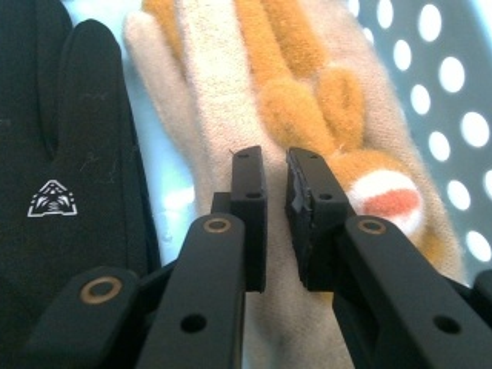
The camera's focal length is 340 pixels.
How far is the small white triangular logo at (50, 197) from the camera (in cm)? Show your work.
True size ≈ 1.2 cm
Opposite edges: (50, 180), (51, 214)
Apparent size = √((51 − 50)² + (214 − 180)²) = 34 px
Depth = focal length × true size ÷ apparent size = 340 × 1.2 ÷ 34 = 12.0 cm
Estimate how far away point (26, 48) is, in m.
0.128
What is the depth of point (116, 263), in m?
0.119
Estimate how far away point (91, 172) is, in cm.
12.1
